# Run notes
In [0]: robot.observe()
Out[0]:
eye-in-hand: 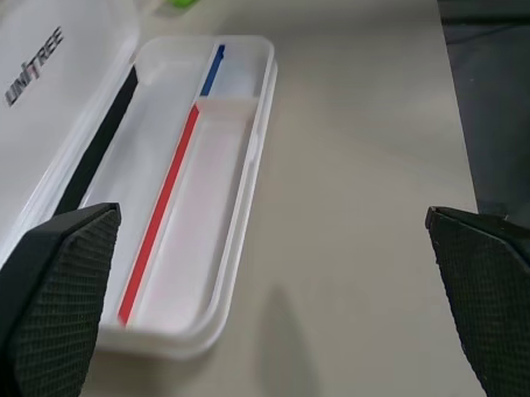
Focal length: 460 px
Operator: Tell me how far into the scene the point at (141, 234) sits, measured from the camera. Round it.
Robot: About 19 cm
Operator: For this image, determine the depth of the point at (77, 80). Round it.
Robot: About 22 cm
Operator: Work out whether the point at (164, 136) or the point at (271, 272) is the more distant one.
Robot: The point at (164, 136)
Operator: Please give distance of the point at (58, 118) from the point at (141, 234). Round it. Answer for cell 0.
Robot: About 7 cm
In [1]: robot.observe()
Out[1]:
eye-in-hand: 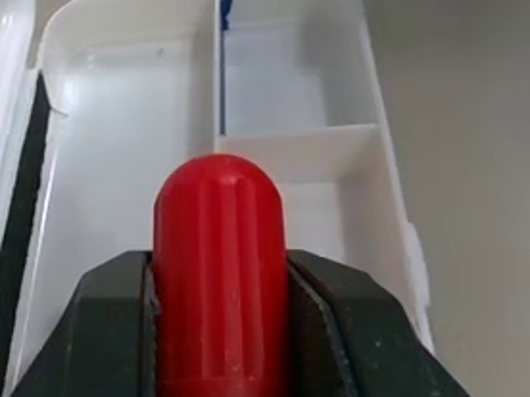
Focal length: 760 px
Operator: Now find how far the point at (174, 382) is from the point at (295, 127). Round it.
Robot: About 11 cm
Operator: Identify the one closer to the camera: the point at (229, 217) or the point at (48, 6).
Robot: The point at (229, 217)
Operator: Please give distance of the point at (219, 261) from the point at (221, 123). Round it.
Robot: About 9 cm
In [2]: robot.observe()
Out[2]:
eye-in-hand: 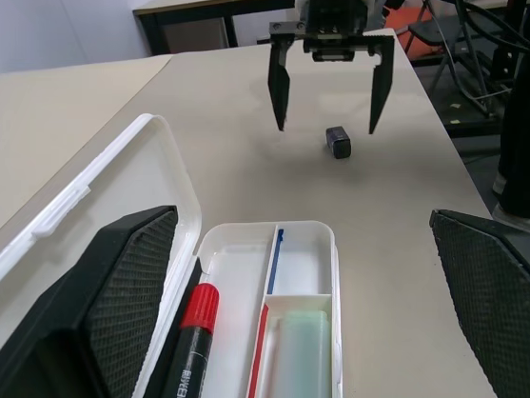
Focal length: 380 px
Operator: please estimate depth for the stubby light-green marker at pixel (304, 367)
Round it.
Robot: About 17 cm
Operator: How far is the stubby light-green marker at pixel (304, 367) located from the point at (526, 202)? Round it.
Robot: About 118 cm
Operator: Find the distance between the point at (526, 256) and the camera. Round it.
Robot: About 7 cm
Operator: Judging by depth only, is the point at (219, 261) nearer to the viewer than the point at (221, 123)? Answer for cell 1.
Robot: Yes
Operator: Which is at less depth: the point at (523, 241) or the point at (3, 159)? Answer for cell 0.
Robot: The point at (523, 241)
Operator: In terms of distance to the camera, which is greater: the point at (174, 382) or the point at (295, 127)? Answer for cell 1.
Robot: The point at (295, 127)
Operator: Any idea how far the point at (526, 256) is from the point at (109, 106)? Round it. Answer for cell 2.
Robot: About 53 cm
